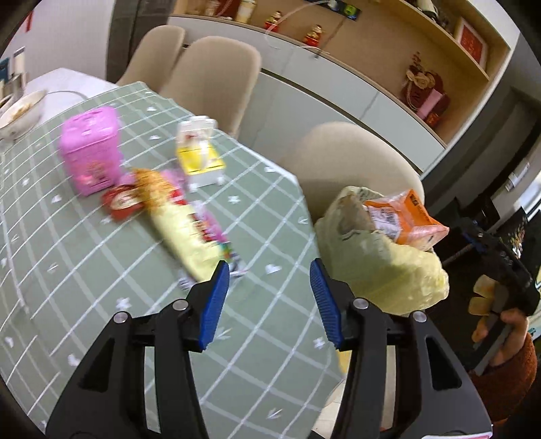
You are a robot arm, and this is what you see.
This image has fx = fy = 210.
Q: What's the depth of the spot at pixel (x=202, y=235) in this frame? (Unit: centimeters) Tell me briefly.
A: From the lens, the spot at pixel (x=202, y=235) is about 20.8 centimeters away.
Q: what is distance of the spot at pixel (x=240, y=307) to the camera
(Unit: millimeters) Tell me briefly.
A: In this image, the depth of the spot at pixel (x=240, y=307) is roughly 206 millimeters.
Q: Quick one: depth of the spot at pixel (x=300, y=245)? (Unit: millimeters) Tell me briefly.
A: The range from the camera to the spot at pixel (x=300, y=245) is 285 millimeters.
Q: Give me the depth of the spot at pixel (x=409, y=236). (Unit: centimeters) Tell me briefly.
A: The distance between the lens and the spot at pixel (x=409, y=236) is 27.3 centimeters.
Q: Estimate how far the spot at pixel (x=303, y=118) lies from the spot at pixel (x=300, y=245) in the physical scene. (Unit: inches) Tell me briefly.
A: The distance from the spot at pixel (x=300, y=245) to the spot at pixel (x=303, y=118) is 32.3 inches.
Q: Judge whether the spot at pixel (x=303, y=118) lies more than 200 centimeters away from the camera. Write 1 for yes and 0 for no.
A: 0
